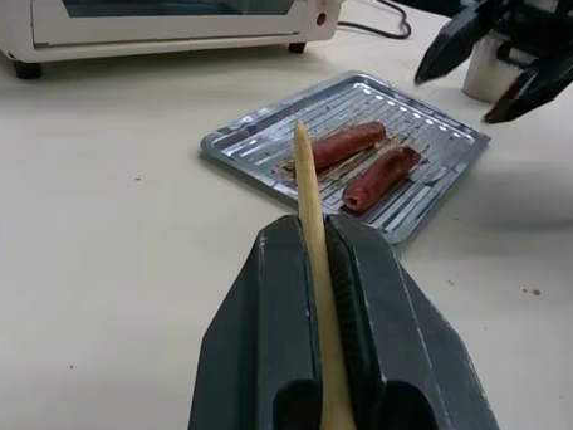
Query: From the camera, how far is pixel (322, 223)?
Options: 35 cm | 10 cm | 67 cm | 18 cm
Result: 10 cm
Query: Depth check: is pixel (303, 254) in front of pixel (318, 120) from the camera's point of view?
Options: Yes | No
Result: Yes
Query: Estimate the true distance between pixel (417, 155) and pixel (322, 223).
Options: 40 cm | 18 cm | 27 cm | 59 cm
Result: 27 cm
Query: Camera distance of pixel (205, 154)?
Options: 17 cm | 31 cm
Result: 31 cm
